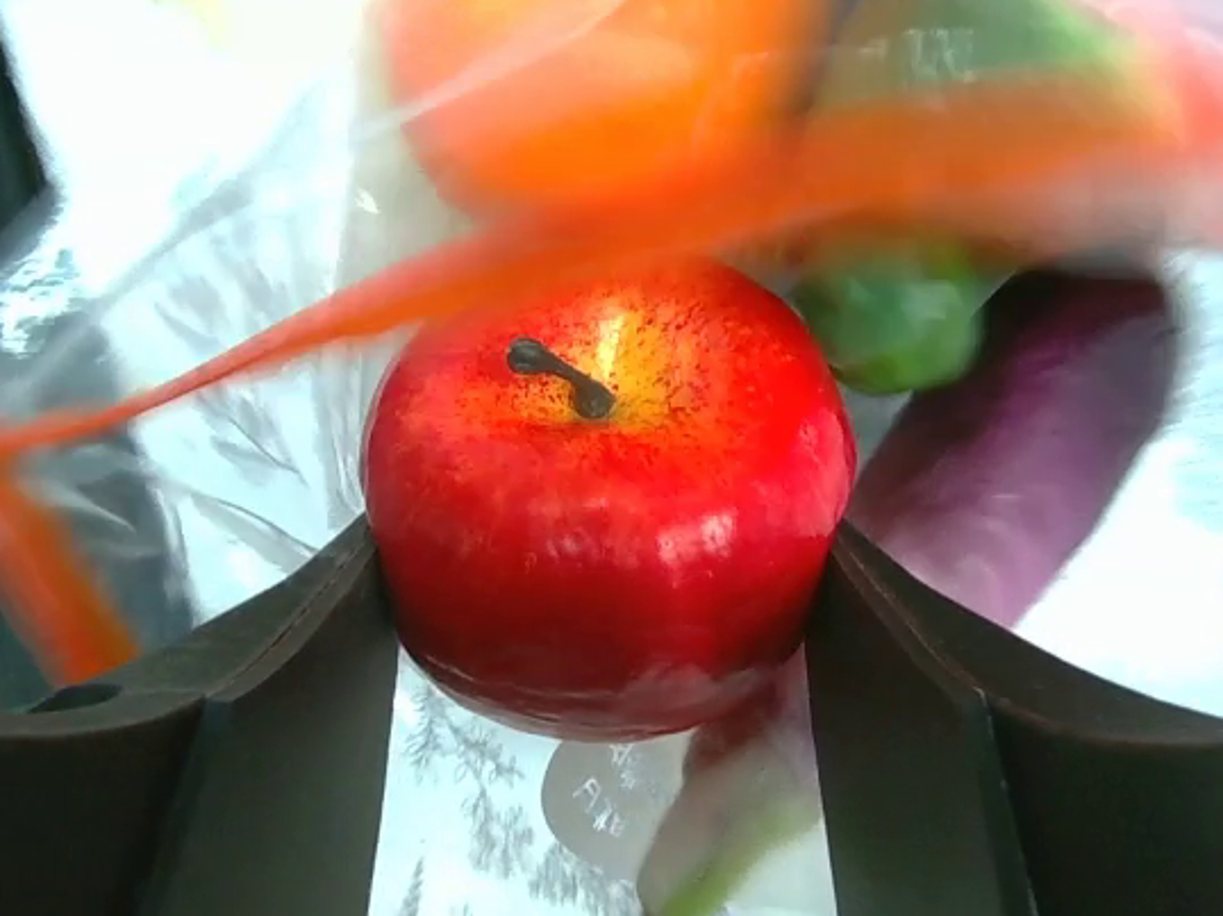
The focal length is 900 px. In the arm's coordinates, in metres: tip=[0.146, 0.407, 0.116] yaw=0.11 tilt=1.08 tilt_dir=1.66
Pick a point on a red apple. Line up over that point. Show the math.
Red apple: pixel (610, 464)
Where the gripper would land: (610, 531)
Offset right in the picture: about -0.001 m
Offset up in the picture: about 0.004 m
Picture right, in the arm's axes = (cos(yaw), sin(yaw)) = (cos(0.11), sin(0.11)) = (0.994, 0.110)
Picture up, in the arm's axes = (-sin(yaw), cos(yaw)) = (-0.110, 0.994)
Move = offset right * picture right + offset up * picture up = -0.001 * (0.994, 0.110) + 0.004 * (-0.110, 0.994) = (-0.001, 0.004) m
Goal = tip + move = (0.146, 0.407) + (-0.001, 0.004) = (0.145, 0.411) m
Length of the move = sqrt((-0.001)^2 + 0.004^2) = 0.004 m
Lined up already (within 0.02 m)? 0.004 < 0.02, so yes
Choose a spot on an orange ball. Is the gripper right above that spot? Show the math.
Orange ball: pixel (596, 21)
Where the gripper would land: (610, 531)
Offset right in the picture: about -0.002 m
Offset up in the picture: about 0.078 m
Picture right, in the arm's axes = (cos(yaw), sin(yaw)) = (cos(0.11), sin(0.11)) = (0.994, 0.110)
Picture up, in the arm's axes = (-sin(yaw), cos(yaw)) = (-0.110, 0.994)
Move = offset right * picture right + offset up * picture up = -0.002 * (0.994, 0.110) + 0.078 * (-0.110, 0.994) = (-0.011, 0.077) m
Goal = tip + move = (0.146, 0.407) + (-0.011, 0.077) = (0.135, 0.484) m
Length of the move = sqrt((-0.011)^2 + 0.077^2) = 0.078 m
Lined up (within 0.02 m)? 0.078 >= 0.02, so no
